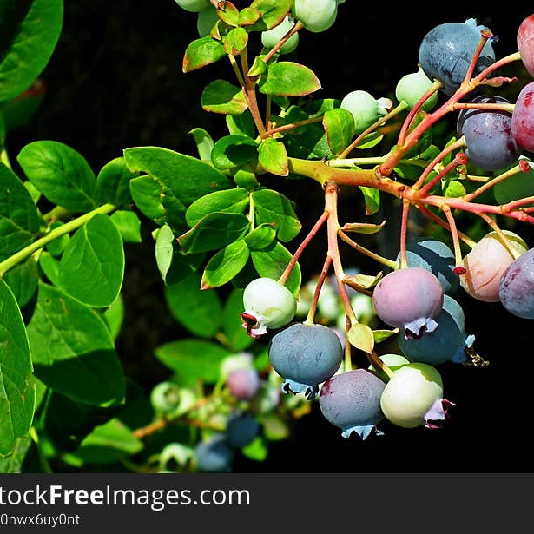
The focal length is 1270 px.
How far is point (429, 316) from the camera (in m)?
0.204
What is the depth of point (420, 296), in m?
0.202
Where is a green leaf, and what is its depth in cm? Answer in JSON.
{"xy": [74, 350], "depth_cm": 27.1}
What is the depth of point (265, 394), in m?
0.356
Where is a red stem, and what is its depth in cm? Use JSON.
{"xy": [302, 247], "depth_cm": 21.4}
